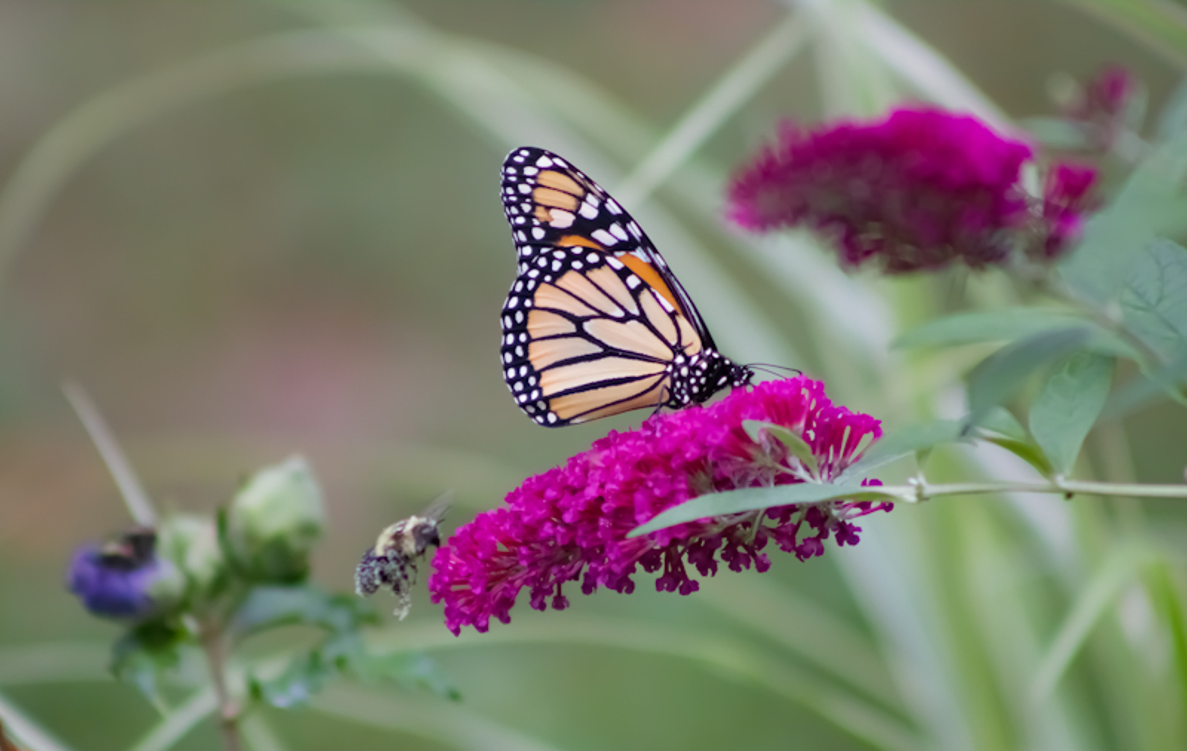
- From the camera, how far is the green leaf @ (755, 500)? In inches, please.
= 11.5
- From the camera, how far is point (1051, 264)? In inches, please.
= 11.8
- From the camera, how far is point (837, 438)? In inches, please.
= 12.9
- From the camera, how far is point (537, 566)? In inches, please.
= 13.4
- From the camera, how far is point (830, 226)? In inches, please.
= 12.4
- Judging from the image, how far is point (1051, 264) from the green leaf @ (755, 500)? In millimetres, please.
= 69
